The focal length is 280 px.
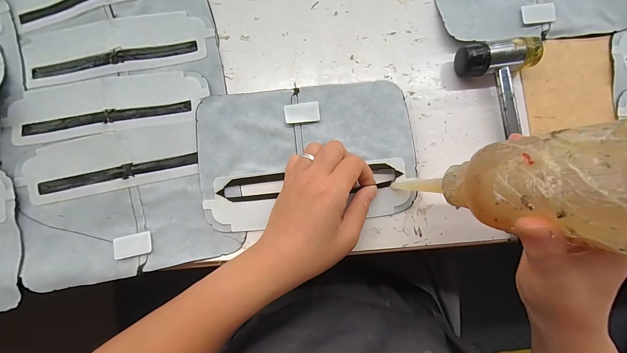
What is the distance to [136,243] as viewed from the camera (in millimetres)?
245

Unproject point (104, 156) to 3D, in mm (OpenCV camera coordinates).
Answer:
(-190, -18, 252)

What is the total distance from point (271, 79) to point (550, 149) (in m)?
0.224

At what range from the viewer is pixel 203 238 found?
25.2 centimetres

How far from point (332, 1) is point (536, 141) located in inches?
8.94

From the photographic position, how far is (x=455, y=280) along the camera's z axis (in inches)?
17.46

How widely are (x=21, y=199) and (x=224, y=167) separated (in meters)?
0.182

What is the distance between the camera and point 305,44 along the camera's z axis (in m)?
0.276

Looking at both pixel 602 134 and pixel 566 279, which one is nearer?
pixel 602 134

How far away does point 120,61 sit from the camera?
0.262 meters

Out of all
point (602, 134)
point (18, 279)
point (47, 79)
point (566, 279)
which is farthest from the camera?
point (47, 79)

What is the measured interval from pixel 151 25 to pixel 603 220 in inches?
14.24

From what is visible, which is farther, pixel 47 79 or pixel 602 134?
pixel 47 79

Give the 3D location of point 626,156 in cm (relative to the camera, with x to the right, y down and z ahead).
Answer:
(13.3, -0.9, 11.7)

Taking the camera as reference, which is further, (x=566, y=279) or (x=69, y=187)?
(x=69, y=187)

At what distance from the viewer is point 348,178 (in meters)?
0.216

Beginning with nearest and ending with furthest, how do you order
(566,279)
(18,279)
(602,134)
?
(602,134) → (566,279) → (18,279)

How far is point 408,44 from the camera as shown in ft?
0.911

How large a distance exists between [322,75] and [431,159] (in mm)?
134

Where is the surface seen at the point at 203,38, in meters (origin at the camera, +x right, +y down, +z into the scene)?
(-0.107, -0.135, 0.271)

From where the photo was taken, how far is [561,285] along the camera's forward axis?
0.162 meters

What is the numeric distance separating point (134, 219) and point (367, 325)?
0.228 meters

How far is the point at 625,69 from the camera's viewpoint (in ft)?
0.893
